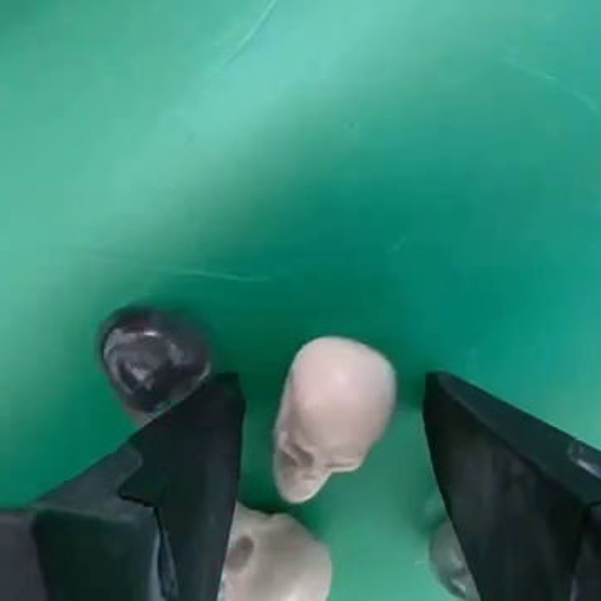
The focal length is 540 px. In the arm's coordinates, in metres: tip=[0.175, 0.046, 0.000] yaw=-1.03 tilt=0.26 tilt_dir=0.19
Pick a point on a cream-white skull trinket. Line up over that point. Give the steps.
Cream-white skull trinket: pixel (335, 414)
Spot straight below the gripper: (333, 399)
Offset right in the picture ≈ -0.003 m
Offset up in the picture ≈ 0.002 m
Picture right, in the arm's axes = (cos(yaw), sin(yaw)) = (cos(-1.03), sin(-1.03)) = (0.515, -0.857)
Picture up, in the arm's axes = (-sin(yaw), cos(yaw)) = (0.857, 0.515)
Move = offset right × picture right + offset up × picture up = -0.003 × (0.515, -0.857) + 0.002 × (0.857, 0.515) = (0.000, 0.004) m
Goal = tip + move = (0.175, 0.046) + (0.000, 0.004) = (0.175, 0.050) m
Length of the move = √(0.000² + 0.004²) = 0.004 m
Lined up to begin with (within 0.02 m)? 0.004 < 0.02, so yes
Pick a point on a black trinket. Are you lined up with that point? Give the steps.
Black trinket: pixel (149, 354)
Spot straight below the gripper: (333, 399)
Offset right in the picture ≈ -0.035 m
Offset up in the picture ≈ 0.012 m
Picture right, in the arm's axes = (cos(yaw), sin(yaw)) = (cos(-1.03), sin(-1.03)) = (0.515, -0.857)
Picture up, in the arm's axes = (-sin(yaw), cos(yaw)) = (0.857, 0.515)
Move = offset right × picture right + offset up × picture up = -0.035 × (0.515, -0.857) + 0.012 × (0.857, 0.515) = (-0.008, 0.036) m
Goal = tip + move = (0.175, 0.046) + (-0.008, 0.036) = (0.167, 0.082) m
Length of the move = √((-0.008)² + 0.036²) = 0.037 m
Lined up (within 0.02 m)? 0.037 ≥ 0.02, so no
